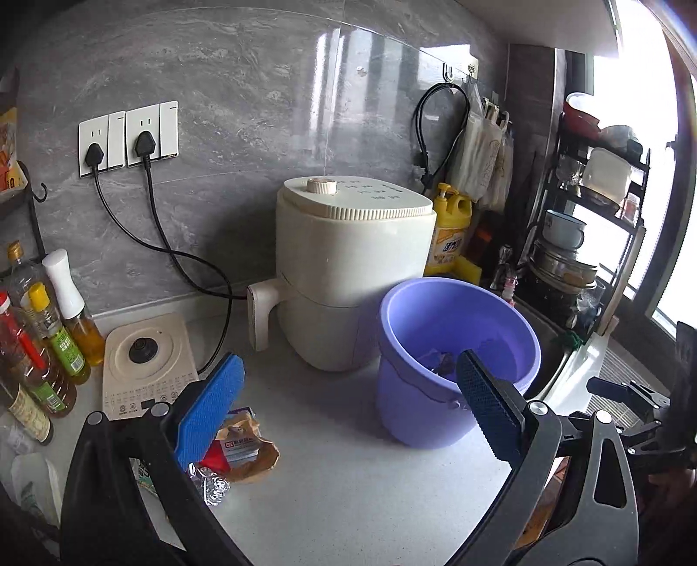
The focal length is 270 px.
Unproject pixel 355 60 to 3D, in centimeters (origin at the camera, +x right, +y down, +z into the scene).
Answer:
(1.4, -39.9, 37.0)

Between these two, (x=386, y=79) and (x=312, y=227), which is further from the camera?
(x=386, y=79)

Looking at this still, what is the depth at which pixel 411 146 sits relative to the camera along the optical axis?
21.01 inches

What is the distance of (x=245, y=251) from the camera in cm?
46.4

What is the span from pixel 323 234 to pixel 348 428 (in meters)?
0.25

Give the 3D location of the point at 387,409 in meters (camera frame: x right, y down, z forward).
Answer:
(0.048, 0.157, 0.293)

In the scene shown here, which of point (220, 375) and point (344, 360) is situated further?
point (344, 360)

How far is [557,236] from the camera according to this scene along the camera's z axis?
1.869ft

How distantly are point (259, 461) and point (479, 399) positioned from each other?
0.26 m

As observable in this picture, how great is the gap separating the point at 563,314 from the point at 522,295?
0.14 metres

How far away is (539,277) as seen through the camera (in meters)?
0.59

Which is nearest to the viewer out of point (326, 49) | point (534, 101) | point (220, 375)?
point (220, 375)

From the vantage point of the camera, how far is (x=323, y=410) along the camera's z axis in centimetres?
33.6

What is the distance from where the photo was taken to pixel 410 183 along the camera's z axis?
1.919 ft

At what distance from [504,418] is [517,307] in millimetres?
698

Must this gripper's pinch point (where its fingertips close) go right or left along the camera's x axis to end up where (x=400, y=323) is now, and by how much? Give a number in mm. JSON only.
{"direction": "right", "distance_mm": 70}

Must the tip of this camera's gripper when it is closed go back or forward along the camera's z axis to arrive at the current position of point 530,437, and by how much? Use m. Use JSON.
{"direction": "back", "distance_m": 0.075}

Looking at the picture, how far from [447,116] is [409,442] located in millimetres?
670

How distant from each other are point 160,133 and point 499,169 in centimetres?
75.8

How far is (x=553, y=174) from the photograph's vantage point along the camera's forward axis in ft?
1.72

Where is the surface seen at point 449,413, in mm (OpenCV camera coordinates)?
(98, 130, 222)

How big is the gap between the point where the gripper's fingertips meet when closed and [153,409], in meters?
0.09

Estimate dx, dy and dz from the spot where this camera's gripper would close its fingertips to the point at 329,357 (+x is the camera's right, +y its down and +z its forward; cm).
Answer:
(-2.5, 7.7, 23.9)

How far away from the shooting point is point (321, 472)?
0.843 feet

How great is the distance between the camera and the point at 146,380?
0.943 feet

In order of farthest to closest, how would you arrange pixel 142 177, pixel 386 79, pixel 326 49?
1. pixel 386 79
2. pixel 326 49
3. pixel 142 177

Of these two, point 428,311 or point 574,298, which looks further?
point 574,298
